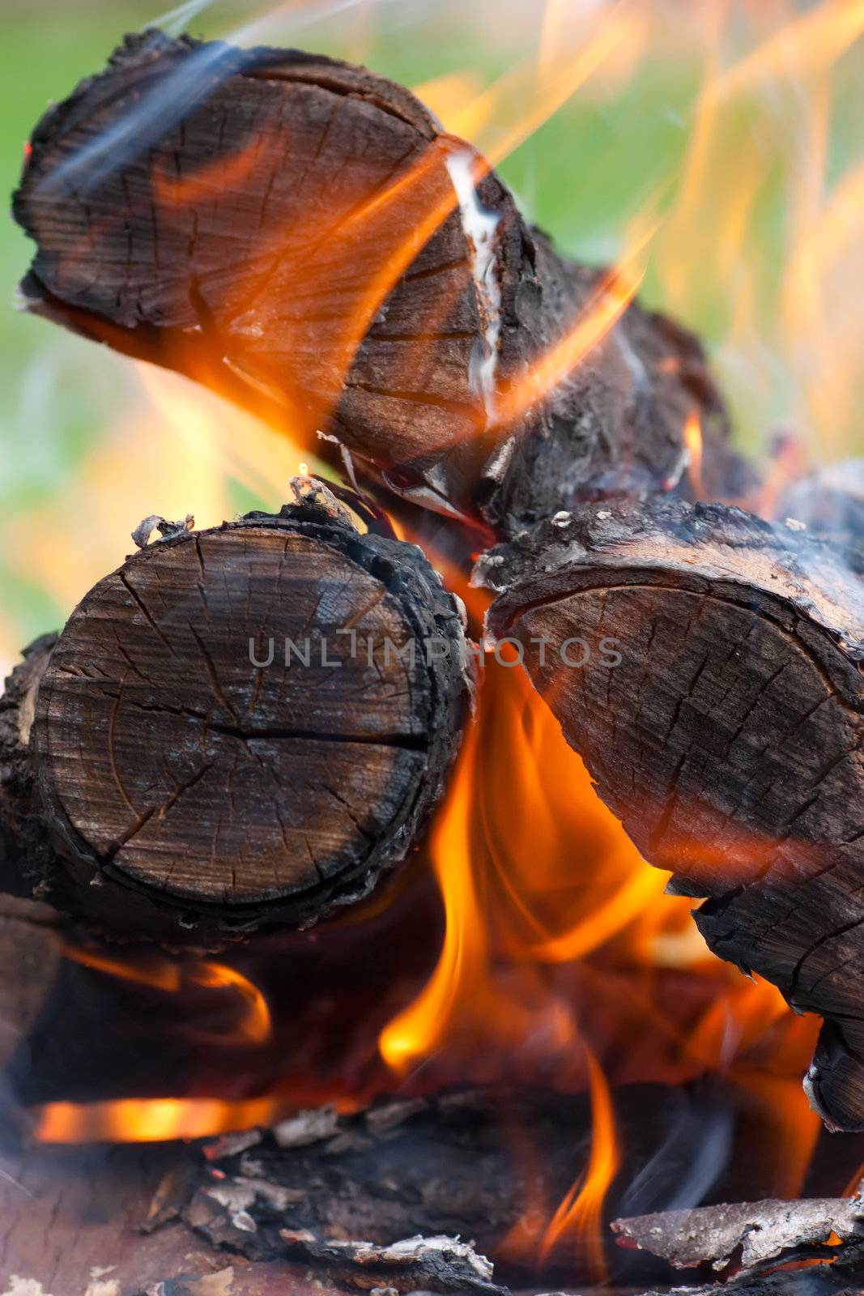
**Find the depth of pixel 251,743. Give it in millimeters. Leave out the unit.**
266

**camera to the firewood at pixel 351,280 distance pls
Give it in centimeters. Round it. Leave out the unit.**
30

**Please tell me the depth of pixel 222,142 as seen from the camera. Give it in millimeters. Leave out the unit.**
311

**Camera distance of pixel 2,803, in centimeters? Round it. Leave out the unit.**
31

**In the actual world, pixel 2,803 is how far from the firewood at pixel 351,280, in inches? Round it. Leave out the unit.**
6

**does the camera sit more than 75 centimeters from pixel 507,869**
Nope

